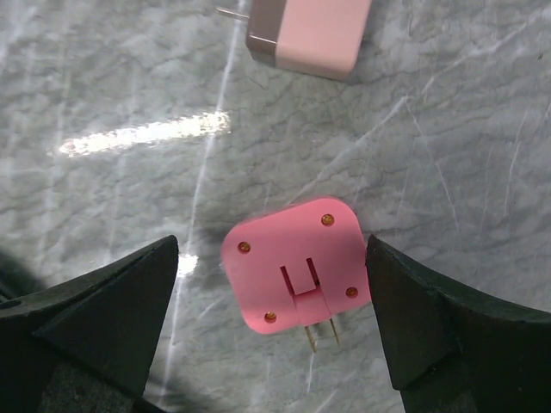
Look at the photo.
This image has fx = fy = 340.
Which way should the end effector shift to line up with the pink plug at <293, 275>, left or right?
right

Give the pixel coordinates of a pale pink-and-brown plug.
<306, 35>

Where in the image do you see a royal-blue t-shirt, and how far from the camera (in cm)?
The camera can't see the royal-blue t-shirt from here.

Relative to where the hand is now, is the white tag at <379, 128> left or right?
I don't see the white tag anywhere in the frame.

